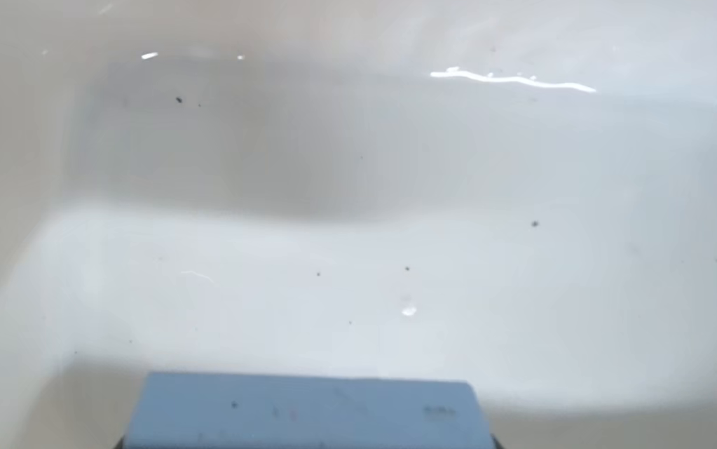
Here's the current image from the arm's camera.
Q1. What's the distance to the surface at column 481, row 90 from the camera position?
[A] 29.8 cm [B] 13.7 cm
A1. B

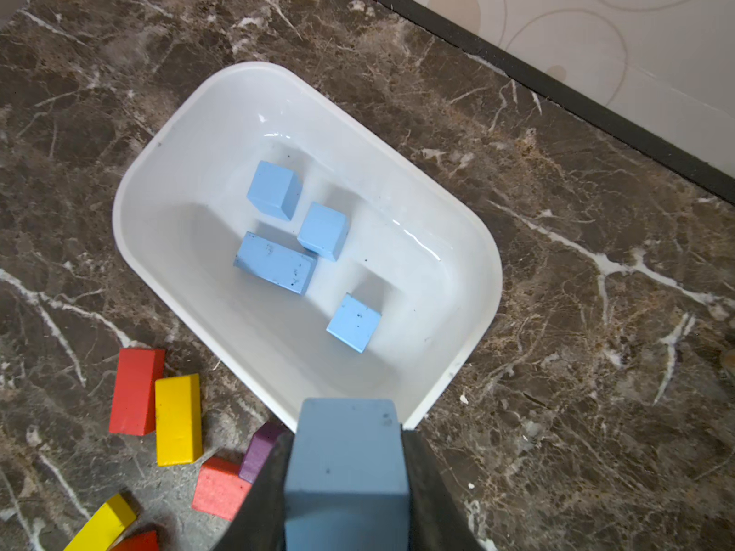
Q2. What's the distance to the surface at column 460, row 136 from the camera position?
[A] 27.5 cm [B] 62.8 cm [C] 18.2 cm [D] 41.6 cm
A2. A

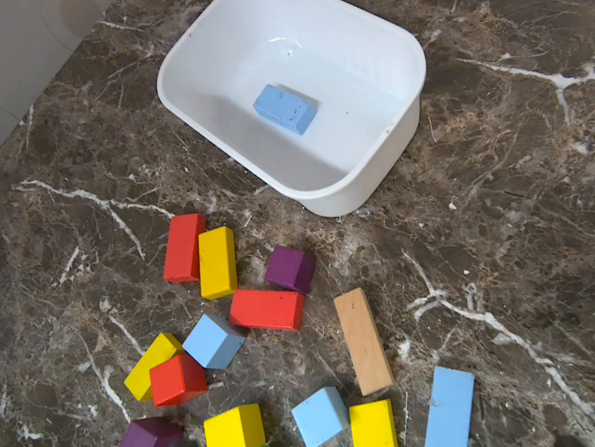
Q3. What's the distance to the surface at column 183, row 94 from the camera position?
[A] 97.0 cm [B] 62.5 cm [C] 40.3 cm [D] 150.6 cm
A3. C

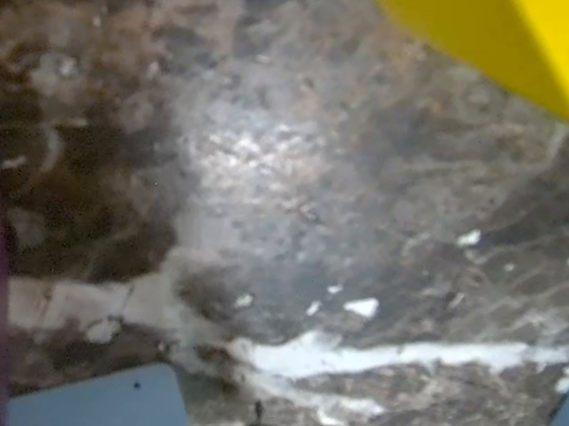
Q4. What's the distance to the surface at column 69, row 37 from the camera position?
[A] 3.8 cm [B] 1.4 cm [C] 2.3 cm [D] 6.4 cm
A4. D

